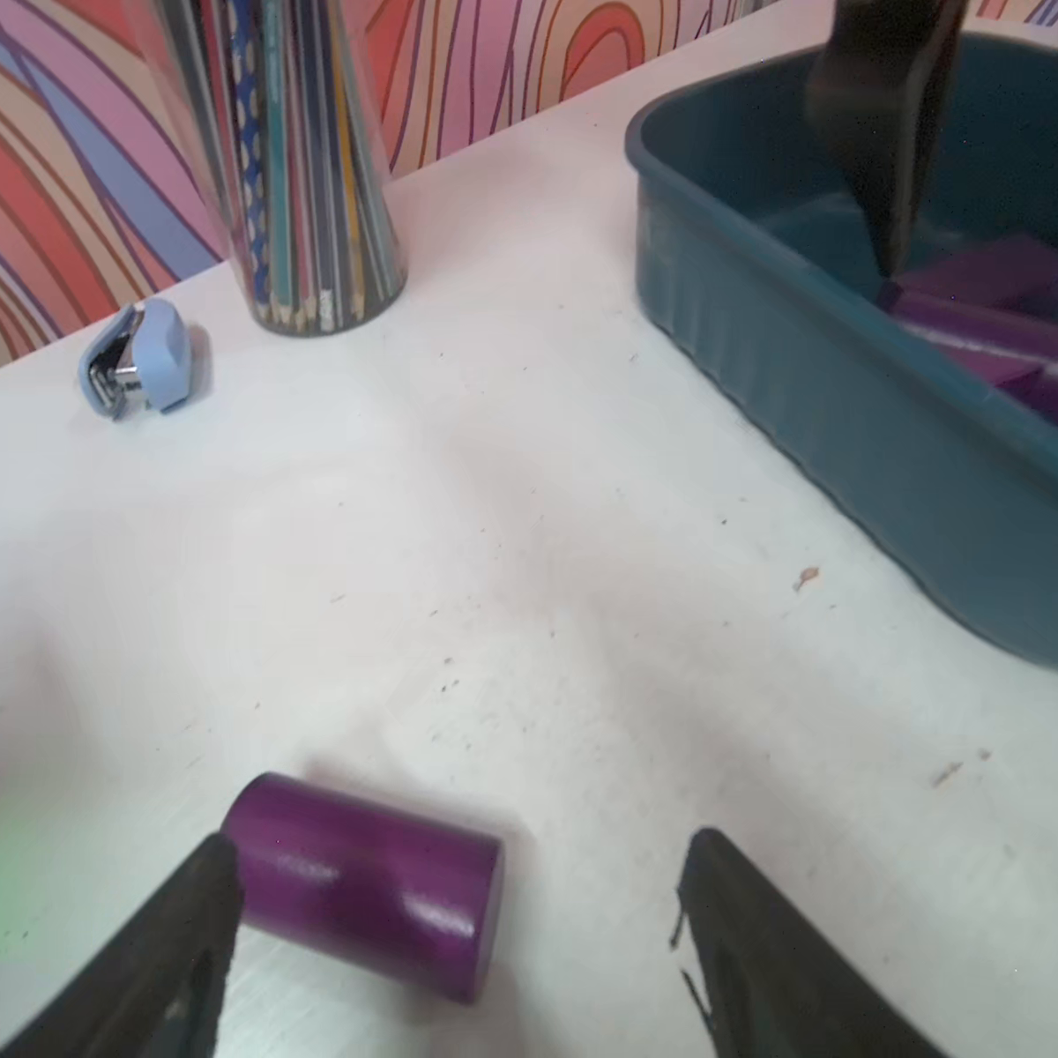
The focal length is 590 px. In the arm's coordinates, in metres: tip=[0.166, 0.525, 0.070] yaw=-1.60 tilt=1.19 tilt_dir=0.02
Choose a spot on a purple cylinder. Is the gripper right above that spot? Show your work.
Purple cylinder: at (365, 882)
Spot straight below the gripper: (480, 910)
Offset right in the picture ≈ -0.024 m
Offset up in the picture ≈ 0.004 m
Picture right, in the arm's axes = (cos(yaw), sin(yaw)) = (cos(-1.60), sin(-1.60)) = (-0.029, -1.000)
Picture up, in the arm's axes = (-sin(yaw), cos(yaw)) = (1.000, -0.029)
Move = offset right × picture right + offset up × picture up = -0.024 × (-0.029, -1.000) + 0.004 × (1.000, -0.029) = (0.005, 0.024) m
New position = tip + move = (0.166, 0.525) + (0.005, 0.024) = (0.171, 0.549) m
Length of the move = √(0.005² + 0.024²) = 0.025 m
Lined up (within 0.02 m)? 0.025 ≥ 0.02, so no
